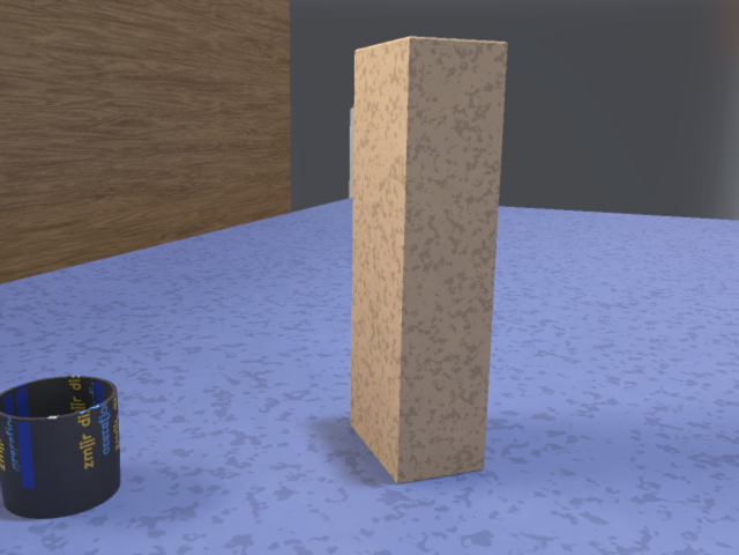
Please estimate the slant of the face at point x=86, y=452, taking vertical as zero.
1°
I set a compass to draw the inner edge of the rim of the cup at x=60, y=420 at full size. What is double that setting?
48 millimetres
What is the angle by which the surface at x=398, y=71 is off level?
90°
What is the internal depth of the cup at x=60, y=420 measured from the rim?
41 millimetres
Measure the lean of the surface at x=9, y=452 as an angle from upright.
1°
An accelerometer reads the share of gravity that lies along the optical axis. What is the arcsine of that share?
12°
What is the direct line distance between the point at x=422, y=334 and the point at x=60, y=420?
157 millimetres
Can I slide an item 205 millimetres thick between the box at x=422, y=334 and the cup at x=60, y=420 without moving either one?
no
